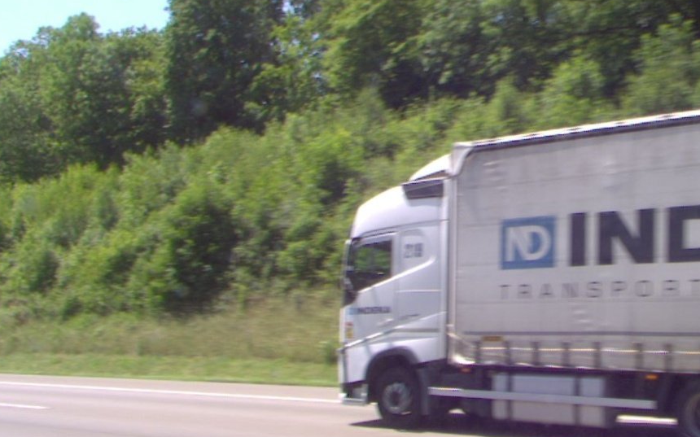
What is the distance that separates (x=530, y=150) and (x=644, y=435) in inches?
162

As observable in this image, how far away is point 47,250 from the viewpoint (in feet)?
150

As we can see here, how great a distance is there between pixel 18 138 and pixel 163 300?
4430 centimetres

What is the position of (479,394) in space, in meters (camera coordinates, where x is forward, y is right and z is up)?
(10.96, 1.79, -2.35)

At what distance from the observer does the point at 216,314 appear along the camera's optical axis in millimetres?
33820

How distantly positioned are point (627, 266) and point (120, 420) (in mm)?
9099

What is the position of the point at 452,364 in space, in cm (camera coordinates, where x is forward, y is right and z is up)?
(1132, 146, -200)

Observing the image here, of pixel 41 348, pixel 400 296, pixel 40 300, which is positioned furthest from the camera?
pixel 40 300

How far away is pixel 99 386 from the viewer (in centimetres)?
2342

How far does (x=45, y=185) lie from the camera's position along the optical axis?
66.5 m

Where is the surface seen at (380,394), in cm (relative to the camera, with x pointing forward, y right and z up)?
(1229, 45, -258)

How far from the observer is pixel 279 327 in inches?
1173

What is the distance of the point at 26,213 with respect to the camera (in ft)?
178

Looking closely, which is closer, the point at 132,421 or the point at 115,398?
the point at 132,421

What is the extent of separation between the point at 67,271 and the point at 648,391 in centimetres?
3890

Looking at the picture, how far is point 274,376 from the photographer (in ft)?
87.5

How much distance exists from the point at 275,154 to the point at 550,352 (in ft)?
111

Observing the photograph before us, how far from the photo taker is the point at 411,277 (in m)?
12.2

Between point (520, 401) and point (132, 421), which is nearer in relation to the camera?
point (520, 401)

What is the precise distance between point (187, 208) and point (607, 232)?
28.3m

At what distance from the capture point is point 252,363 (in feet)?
92.8

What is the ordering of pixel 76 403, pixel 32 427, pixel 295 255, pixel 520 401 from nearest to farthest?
pixel 520 401 → pixel 32 427 → pixel 76 403 → pixel 295 255

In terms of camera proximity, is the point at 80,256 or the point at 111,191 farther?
the point at 111,191
